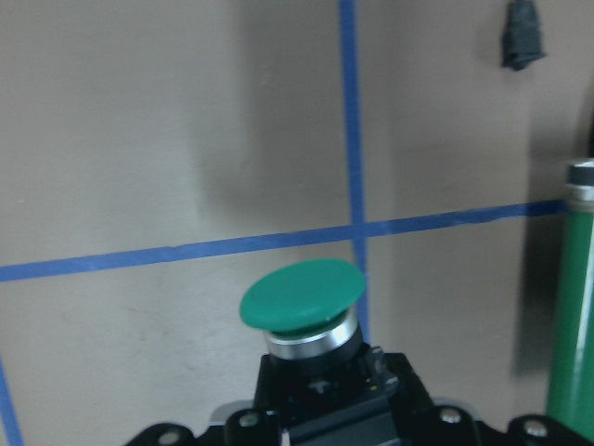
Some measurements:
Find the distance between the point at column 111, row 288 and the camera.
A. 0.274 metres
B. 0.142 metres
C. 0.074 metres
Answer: A
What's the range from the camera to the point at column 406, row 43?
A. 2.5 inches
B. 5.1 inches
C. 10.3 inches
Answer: C
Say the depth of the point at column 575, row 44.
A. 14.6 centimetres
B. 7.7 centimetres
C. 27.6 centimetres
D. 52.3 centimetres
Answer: C
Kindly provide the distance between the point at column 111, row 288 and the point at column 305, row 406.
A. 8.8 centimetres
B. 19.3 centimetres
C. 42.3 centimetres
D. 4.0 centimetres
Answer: B
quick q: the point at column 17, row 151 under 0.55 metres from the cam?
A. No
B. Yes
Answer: B
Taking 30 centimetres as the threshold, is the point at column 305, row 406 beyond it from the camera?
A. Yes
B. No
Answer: B
